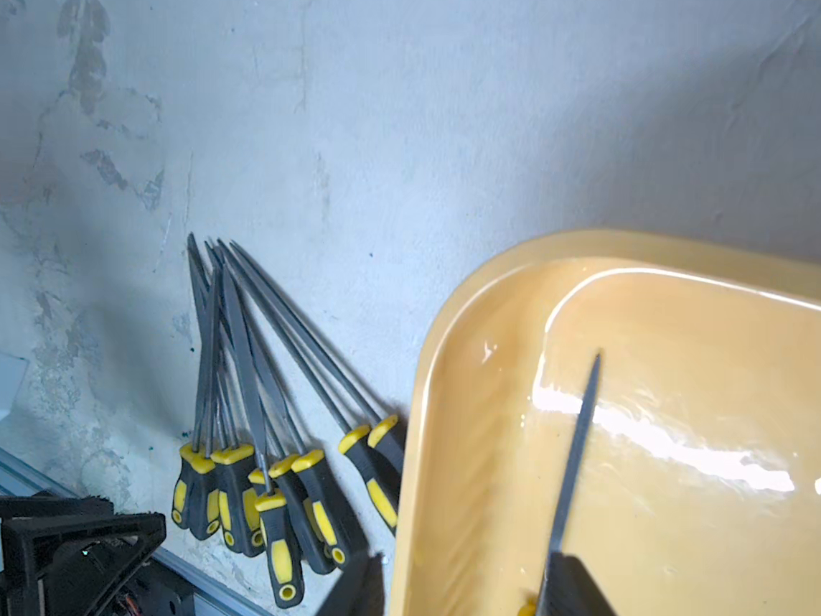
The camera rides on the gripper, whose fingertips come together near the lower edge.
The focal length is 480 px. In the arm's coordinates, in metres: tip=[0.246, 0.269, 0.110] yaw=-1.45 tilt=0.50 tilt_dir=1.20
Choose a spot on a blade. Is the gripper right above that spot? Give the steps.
Blade: pixel (593, 380)
Where the gripper would land: (580, 403)
Error right in the image: about 0.004 m
Error up in the image: about 0.010 m
Image right, in the arm's axes = (cos(yaw), sin(yaw)) = (cos(-1.45), sin(-1.45)) = (0.121, -0.993)
Image up, in the arm's axes = (-sin(yaw), cos(yaw)) = (0.993, 0.121)
Move = error right * image right + error up * image up = 0.004 * (0.121, -0.993) + 0.010 * (0.993, 0.121) = (0.010, -0.003) m
Goal = tip + move = (0.246, 0.269) + (0.010, -0.003) = (0.256, 0.266) m
Length of the move = sqrt(0.010^2 + (-0.003)^2) = 0.010 m
Lined up (within 0.02 m)? 0.010 < 0.02, so yes
